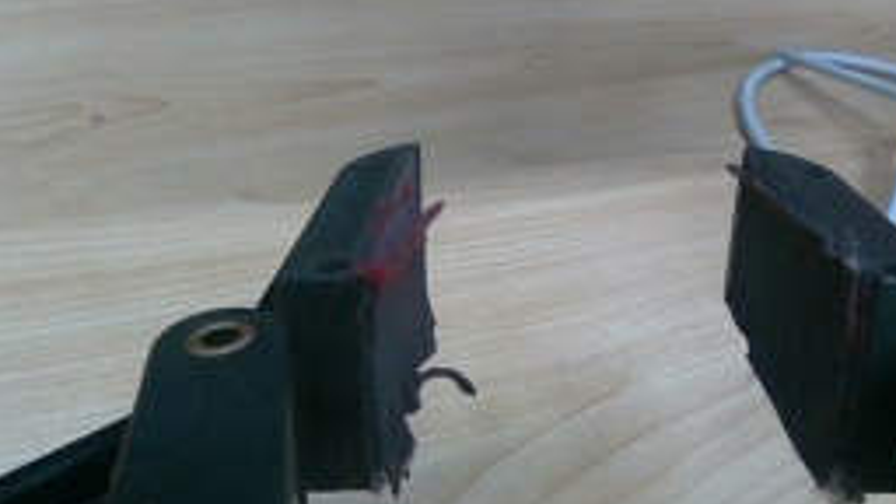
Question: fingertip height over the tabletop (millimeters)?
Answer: 86

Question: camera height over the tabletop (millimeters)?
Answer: 164

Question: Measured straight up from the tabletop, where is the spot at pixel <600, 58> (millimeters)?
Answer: 0

